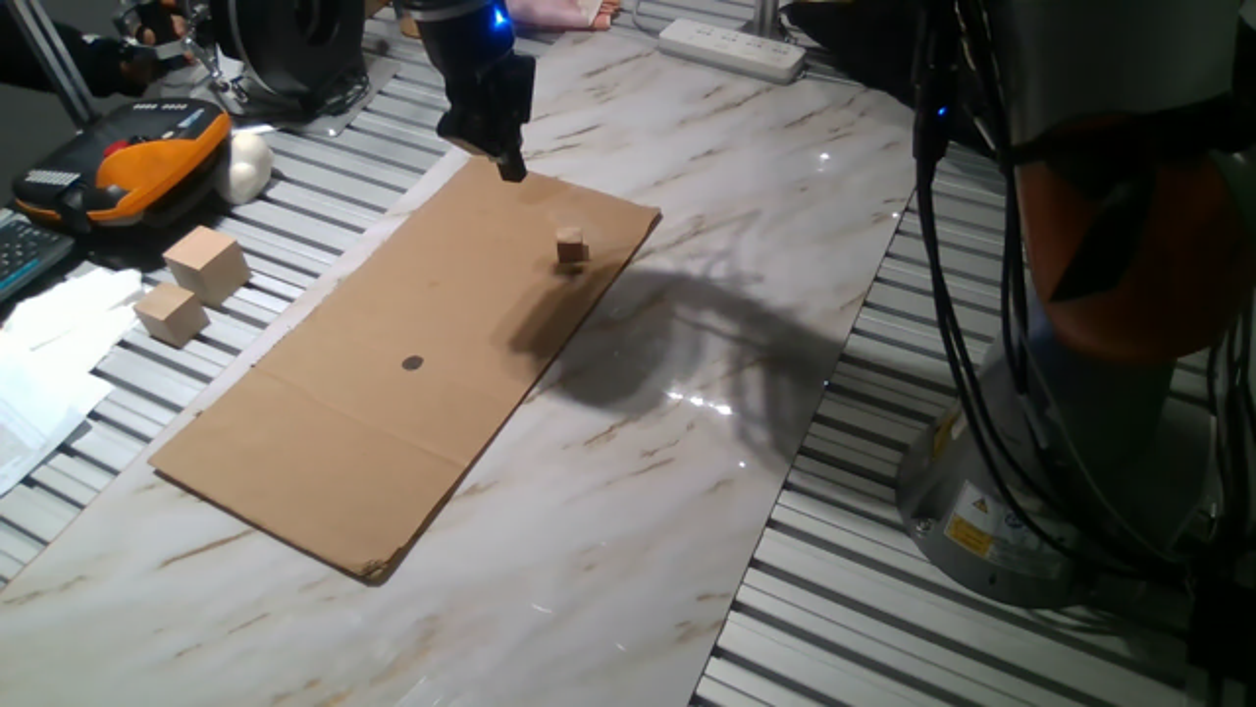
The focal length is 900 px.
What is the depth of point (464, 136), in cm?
75.1
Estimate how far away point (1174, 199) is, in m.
0.467
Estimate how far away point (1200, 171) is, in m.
0.462
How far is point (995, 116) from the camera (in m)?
0.533
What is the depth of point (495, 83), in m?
0.762
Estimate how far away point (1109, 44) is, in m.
0.459
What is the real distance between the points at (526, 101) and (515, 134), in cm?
3.3
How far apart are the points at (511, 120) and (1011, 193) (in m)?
0.445
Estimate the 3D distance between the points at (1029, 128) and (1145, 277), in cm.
10.2
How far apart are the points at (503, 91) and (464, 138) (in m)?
0.065
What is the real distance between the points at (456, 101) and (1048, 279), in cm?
47.9
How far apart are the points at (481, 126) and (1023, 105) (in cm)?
45.8
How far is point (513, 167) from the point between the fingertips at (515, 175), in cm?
2.3
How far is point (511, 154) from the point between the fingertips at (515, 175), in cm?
3.3
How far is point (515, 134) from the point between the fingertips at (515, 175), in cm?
4.4
